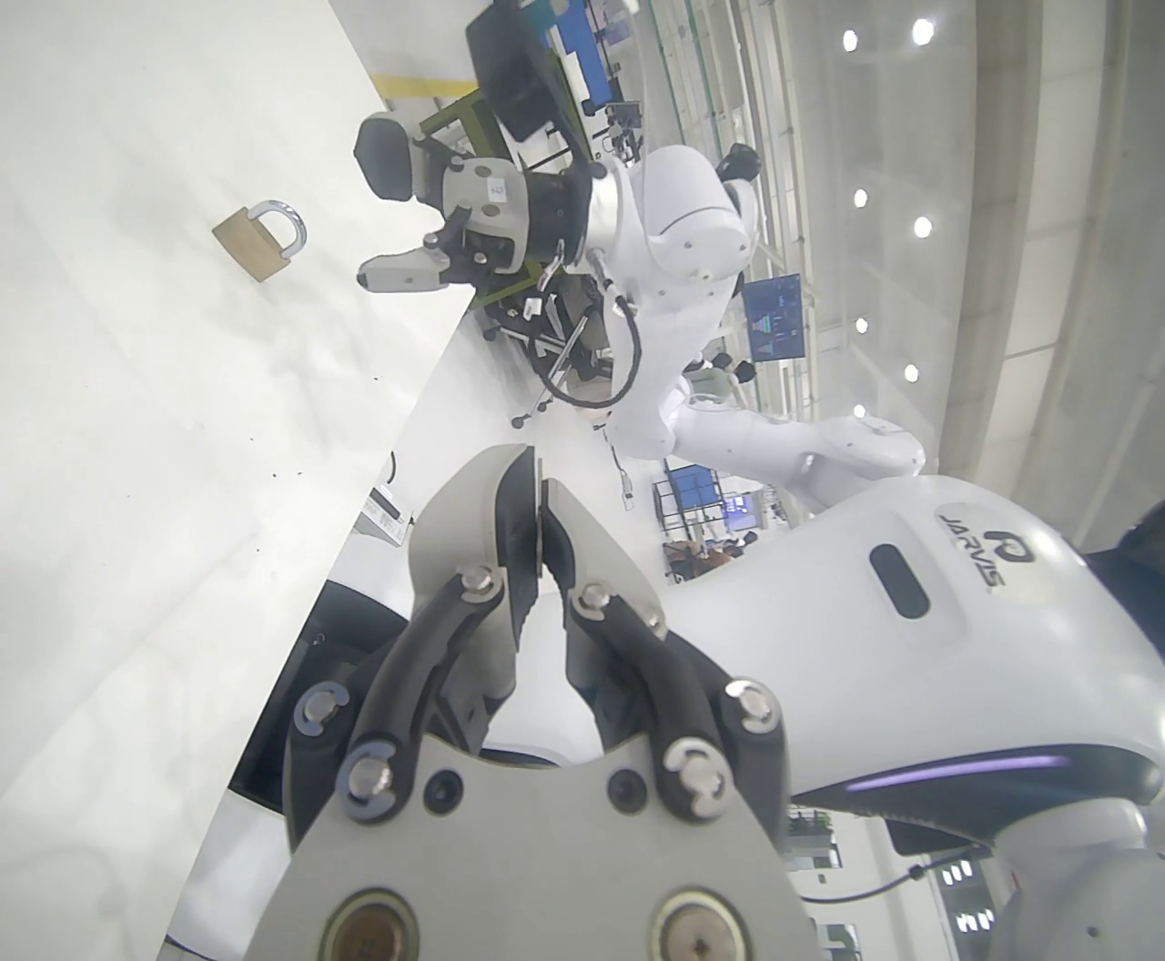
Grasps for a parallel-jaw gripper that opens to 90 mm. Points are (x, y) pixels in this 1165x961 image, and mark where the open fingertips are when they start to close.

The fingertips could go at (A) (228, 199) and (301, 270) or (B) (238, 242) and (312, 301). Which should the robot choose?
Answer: A

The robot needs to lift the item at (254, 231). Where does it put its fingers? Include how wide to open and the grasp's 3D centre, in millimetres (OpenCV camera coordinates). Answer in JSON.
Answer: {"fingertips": [[219, 188], [309, 277]], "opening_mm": 77, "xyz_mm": [-203, -179, 301]}

